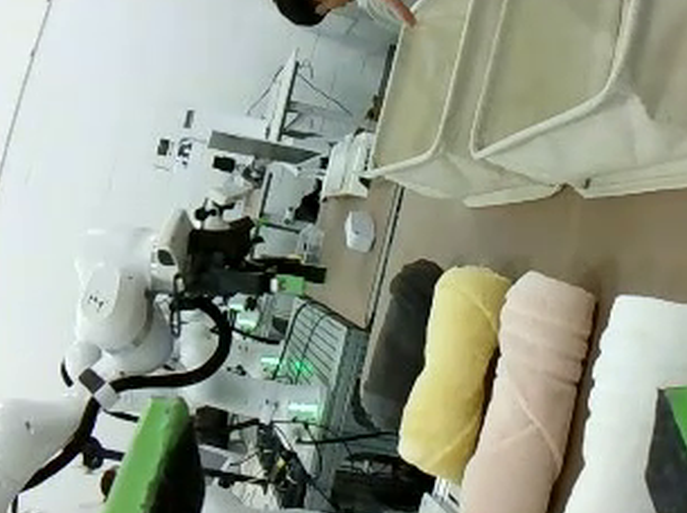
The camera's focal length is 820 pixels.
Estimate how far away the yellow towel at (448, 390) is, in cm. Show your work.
Physical size ~ 21.2 cm
Endpoints: (428, 472), (479, 269)
Size in pixels = sqrt((479 - 428)**2 + (472 - 269)**2) = 209 px
Depth = focal length * physical size / size in pixels = 820 * 21.2 / 209 = 83.2 cm
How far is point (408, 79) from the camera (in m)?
1.023
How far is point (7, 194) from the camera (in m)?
4.649
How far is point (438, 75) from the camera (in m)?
1.021
